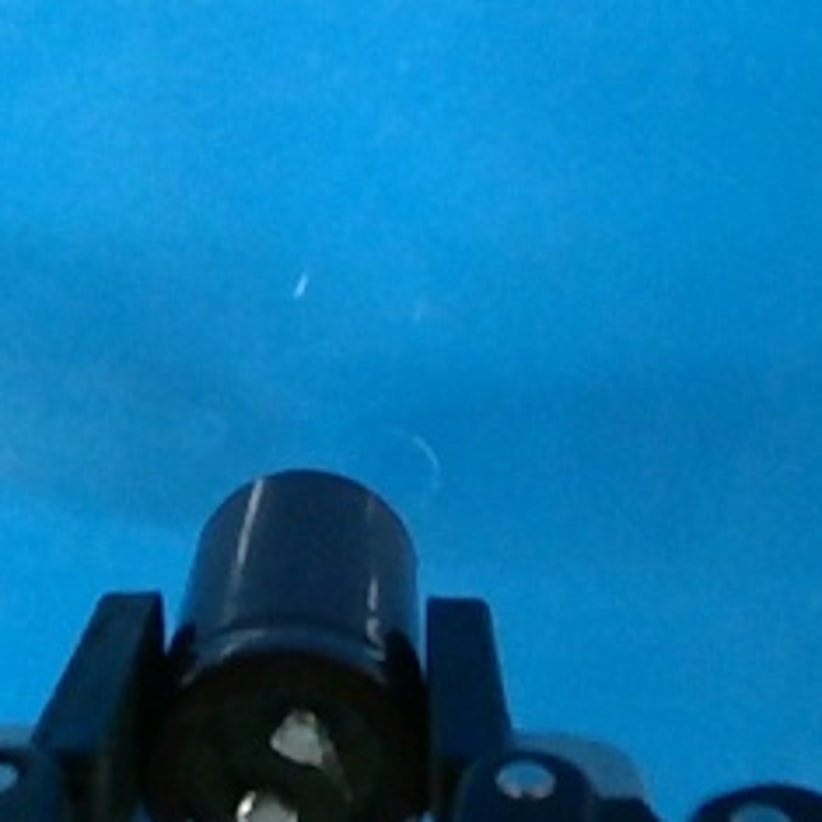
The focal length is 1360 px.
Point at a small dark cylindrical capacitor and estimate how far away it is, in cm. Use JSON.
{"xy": [288, 753], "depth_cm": 13.7}
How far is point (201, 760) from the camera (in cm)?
13.8
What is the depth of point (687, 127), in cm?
18.8
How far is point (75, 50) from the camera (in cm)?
19.1
